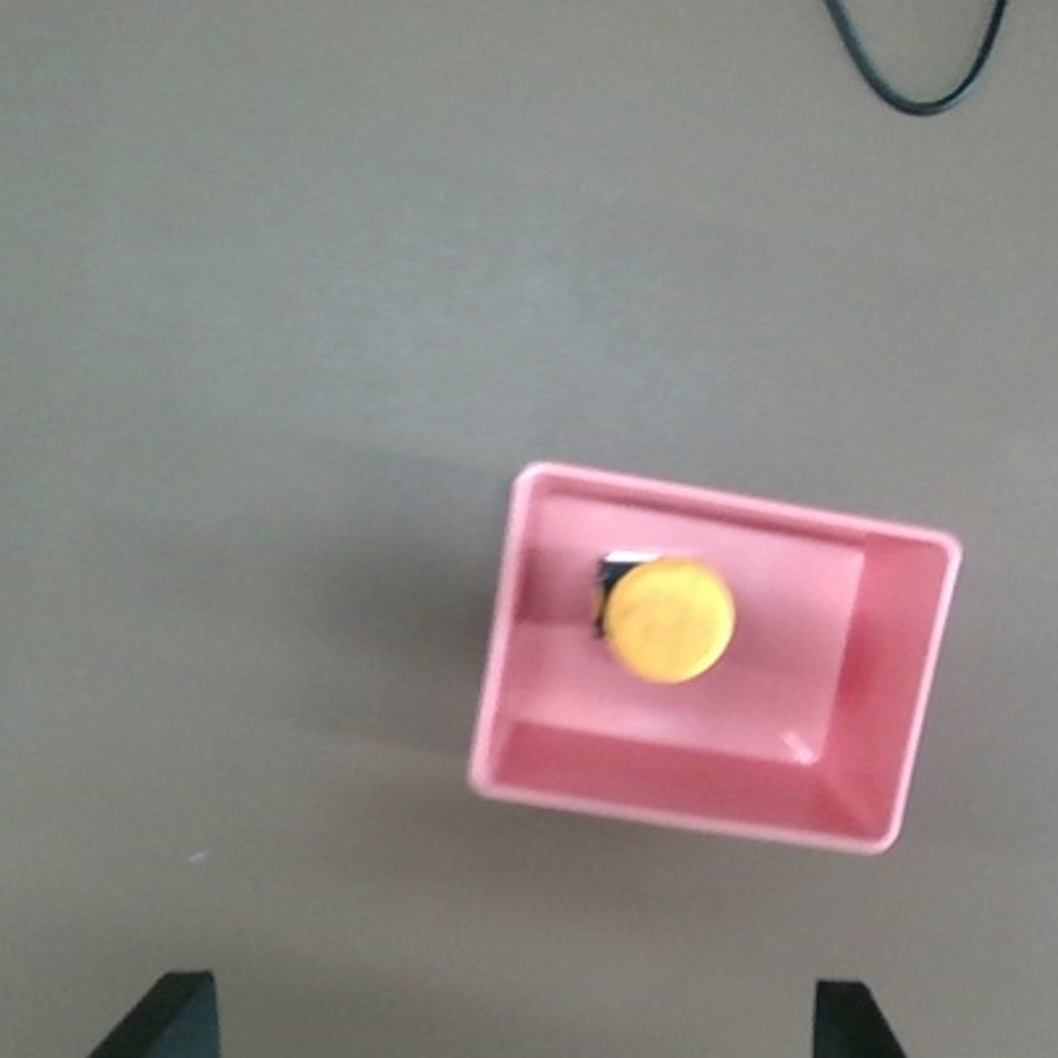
1. Which side of the frame, left or right, holds the pink bin at 791,741?
Options: right | left
right
2. If you cut the picture in two and binned the half with the part of the pink bin at 791,741, which half, left or right, did you bin?
Options: left | right
right
